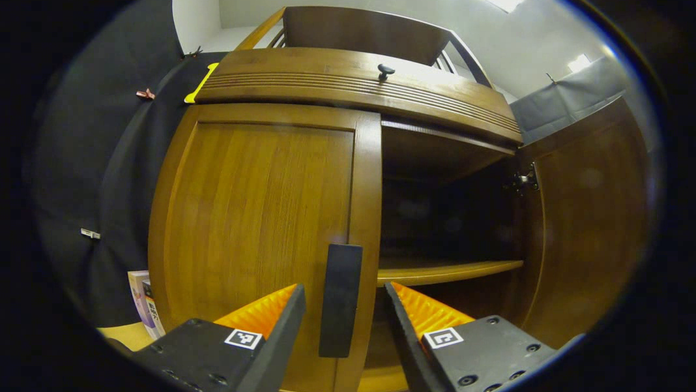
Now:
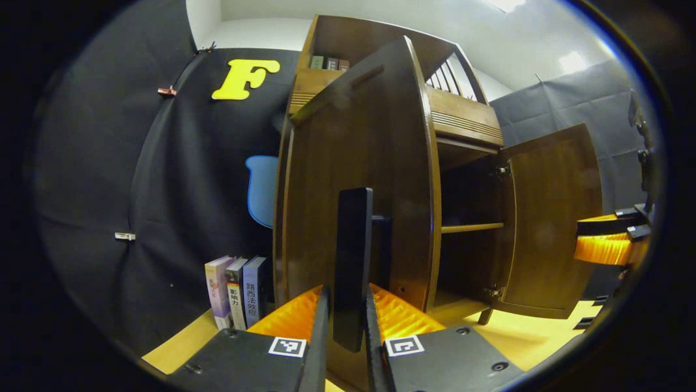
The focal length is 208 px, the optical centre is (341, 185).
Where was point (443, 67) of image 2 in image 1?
[441, 60]
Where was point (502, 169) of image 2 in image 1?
[523, 177]
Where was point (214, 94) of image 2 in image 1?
[186, 98]
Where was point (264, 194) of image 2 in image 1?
hidden
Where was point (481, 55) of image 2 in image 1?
[489, 63]
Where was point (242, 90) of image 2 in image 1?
hidden
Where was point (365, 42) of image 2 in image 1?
[345, 33]
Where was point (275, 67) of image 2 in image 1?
hidden
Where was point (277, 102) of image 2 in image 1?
hidden
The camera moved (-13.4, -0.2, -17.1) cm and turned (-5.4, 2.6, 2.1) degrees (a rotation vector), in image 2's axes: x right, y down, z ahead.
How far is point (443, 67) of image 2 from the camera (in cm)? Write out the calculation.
In image 1: (441, 60)
Lens distortion: too large to triangulate
Depth by eye ≈ 76.0 cm
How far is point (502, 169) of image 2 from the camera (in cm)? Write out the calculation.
In image 1: (523, 177)
Lens distortion: too large to triangulate
Depth by eye ≈ 43.6 cm
